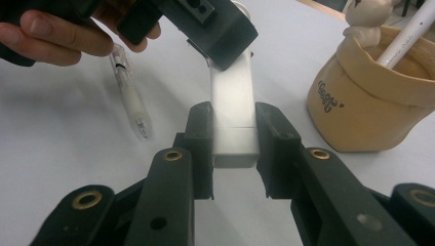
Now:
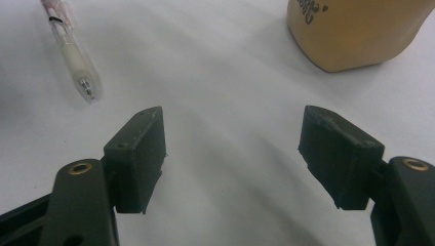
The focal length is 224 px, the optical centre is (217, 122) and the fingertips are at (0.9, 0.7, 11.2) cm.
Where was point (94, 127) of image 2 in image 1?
[144, 162]
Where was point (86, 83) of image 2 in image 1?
[142, 124]
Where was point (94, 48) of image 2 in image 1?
[148, 95]
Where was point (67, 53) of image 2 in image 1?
[129, 96]
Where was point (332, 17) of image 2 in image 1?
[347, 113]
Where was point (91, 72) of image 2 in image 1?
[146, 115]
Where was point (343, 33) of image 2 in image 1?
[353, 125]
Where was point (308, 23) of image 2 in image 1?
[326, 111]
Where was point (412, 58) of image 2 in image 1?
[403, 153]
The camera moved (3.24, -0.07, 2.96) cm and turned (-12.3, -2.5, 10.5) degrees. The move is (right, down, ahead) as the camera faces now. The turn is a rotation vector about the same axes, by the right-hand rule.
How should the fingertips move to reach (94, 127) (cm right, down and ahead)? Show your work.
Same point in image 1: (144, 162)
Lens distortion: small
With the camera's turn undone = (144, 162) rotated by (12.3, 2.5, -10.5) degrees = (160, 125)
Shift in x = 160 - 94 = 66 px
Pixels from centre = 160 - 217 = -57 px
Depth = (focal length × move right - pixels from centre × move ahead) / shift = (224 × 3.24 - (-57) × 2.96) / 66 = (725.76 - (-168.72)) / 66 = 894.48 / 66 = 13.6 cm
Right of the camera = (x - centre x) × depth / focal length = (94 - 217) × 13.6 / 224 = -7.5 cm
Down from the camera = (y - centre y) × depth / focal length = (127 - 122) × 13.6 / 224 = 0.3 cm
From the fingertips = (right, down, depth) - fingertips = (-7.5, 0.3, 13.6) - (0.9, 0.7, 11.2) = (-8.4, -0.4, 2.4) cm
Between the fingers? no
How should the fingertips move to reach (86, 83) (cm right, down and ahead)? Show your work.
Same point in image 1: (142, 124)
Lens distortion: small
With the camera's turn undone = (142, 124) rotated by (12.3, 2.5, -10.5) degrees = (149, 89)
Shift in x = 149 - 86 = 63 px
Pixels from centre = 149 - 217 = -68 px
Depth = (focal length × move right - pixels from centre × move ahead) / shift = (224 × 3.24 - (-68) × 2.96) / 63 = (725.76 - (-201.28)) / 63 = 927.04 / 63 = 14.7 cm
Right of the camera = (x - centre x) × depth / focal length = (86 - 217) × 14.7 / 224 = -8.6 cm
Down from the camera = (y - centre y) × depth / focal length = (83 - 122) × 14.7 / 224 = -2.6 cm
From the fingertips = (right, down, depth) - fingertips = (-8.6, -2.6, 14.7) - (0.9, 0.7, 11.2) = (-9.5, -3.3, 3.5) cm
Between the fingers? no
